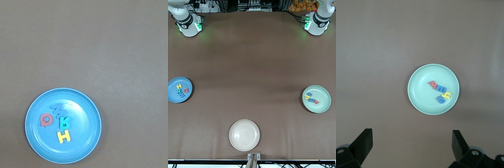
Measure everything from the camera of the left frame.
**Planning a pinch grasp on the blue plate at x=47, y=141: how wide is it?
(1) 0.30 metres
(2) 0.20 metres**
2

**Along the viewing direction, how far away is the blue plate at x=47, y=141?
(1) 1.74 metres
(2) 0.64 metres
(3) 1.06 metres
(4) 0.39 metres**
2

